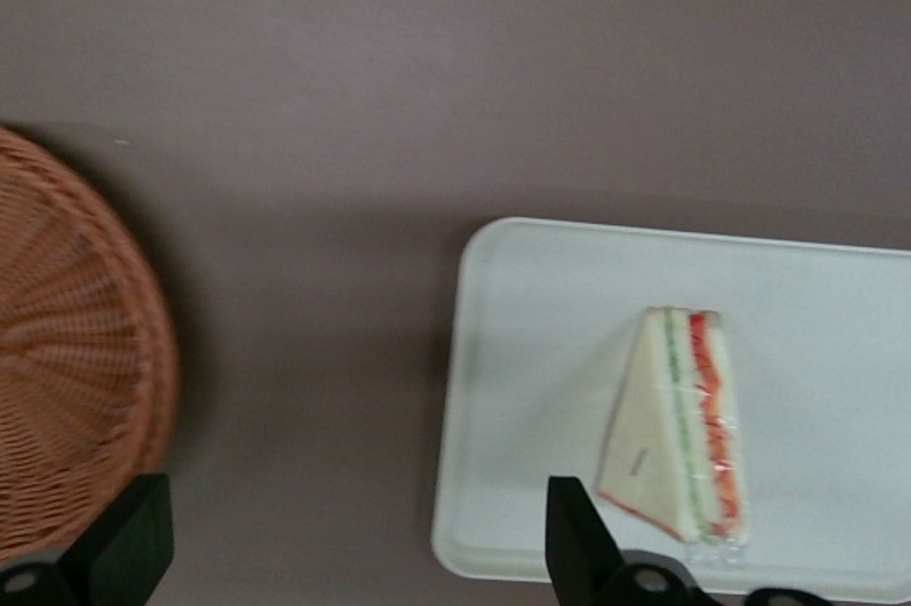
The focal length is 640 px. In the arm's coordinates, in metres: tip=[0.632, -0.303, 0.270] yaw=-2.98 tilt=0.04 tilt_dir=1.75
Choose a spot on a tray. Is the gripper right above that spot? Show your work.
Tray: pixel (850, 305)
Spot straight below the gripper: (389, 276)
Error right in the image ≈ 0.308 m
Error up in the image ≈ -0.024 m
Image right, in the arm's axes = (cos(yaw), sin(yaw)) = (cos(-2.98), sin(-2.98)) = (-0.987, -0.161)
Image up, in the arm's axes = (-sin(yaw), cos(yaw)) = (0.161, -0.987)
Move = error right * image right + error up * image up = 0.308 * (-0.987, -0.161) + (-0.024) * (0.161, -0.987) = (-0.308, -0.026) m
Target = tip + move = (0.632, -0.303) + (-0.308, -0.026) = (0.324, -0.329) m
Distance to move = sqrt((-0.308)^2 + (-0.026)^2) = 0.309 m
Lined up (within 0.02 m)? 0.309 >= 0.02, so no
